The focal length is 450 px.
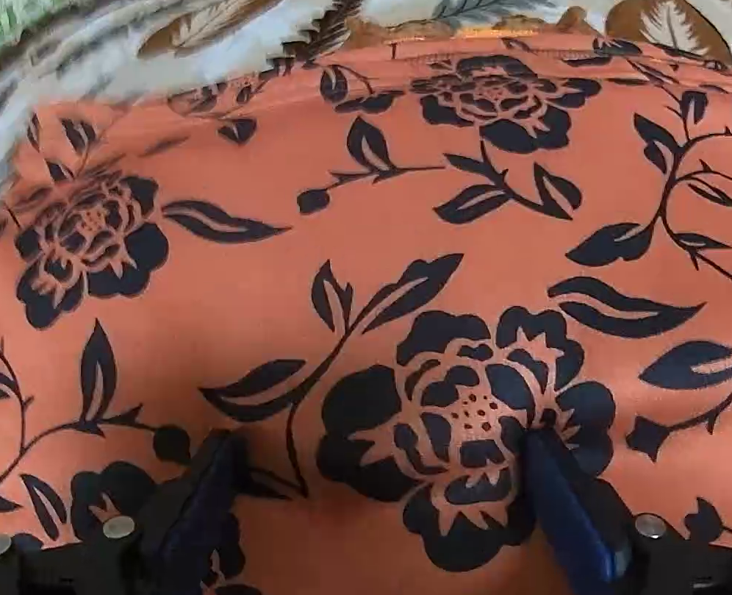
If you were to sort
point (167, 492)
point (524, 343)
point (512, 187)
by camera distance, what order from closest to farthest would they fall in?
point (167, 492)
point (524, 343)
point (512, 187)

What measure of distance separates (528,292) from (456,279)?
20 mm

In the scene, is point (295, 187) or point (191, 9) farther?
point (191, 9)

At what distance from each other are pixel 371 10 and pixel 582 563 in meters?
0.326

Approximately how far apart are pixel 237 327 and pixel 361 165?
0.230 feet

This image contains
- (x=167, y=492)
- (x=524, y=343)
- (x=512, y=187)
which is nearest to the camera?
(x=167, y=492)

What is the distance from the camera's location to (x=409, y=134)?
15.7 cm

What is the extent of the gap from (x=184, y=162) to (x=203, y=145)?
0.039ft

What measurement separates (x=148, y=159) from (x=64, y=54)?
34.1 cm

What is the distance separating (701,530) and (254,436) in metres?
0.120

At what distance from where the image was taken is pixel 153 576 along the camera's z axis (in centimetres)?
6.1

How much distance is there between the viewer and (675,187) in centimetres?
12.7

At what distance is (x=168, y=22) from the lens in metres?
0.332

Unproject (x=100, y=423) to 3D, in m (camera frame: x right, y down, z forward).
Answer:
(-0.079, 0.036, 0.113)

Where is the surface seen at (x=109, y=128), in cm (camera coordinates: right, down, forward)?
(-12.7, -8.4, 18.5)

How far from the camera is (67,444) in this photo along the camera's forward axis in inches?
4.36

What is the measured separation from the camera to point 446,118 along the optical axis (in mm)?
159

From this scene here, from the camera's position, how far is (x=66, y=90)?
1.001 feet

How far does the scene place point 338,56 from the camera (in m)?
0.200

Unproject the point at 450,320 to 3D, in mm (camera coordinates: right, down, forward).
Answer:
(23, 6, 119)

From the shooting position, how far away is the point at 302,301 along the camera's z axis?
12.5 cm

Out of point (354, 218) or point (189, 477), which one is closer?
point (189, 477)
